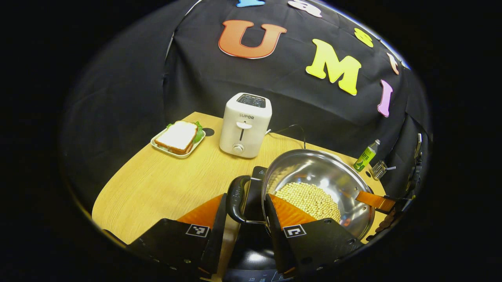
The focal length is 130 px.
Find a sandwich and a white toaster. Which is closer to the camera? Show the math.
Sandwich: pixel (183, 133), depth ~ 31.1 cm
White toaster: pixel (248, 109), depth ~ 27.9 cm
Compare the depths: 27.9 < 31.1
Closer to the camera: white toaster
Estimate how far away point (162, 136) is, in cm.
28.1
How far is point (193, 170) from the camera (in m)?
0.27
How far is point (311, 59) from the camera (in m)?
0.42
